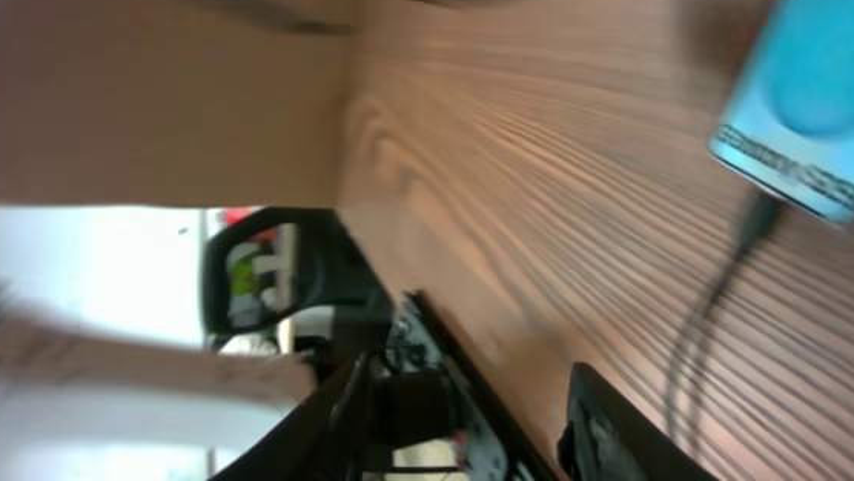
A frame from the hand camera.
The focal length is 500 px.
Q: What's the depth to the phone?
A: 18.5 centimetres
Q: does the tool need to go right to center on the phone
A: yes
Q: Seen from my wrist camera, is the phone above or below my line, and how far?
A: 3.8 centimetres up
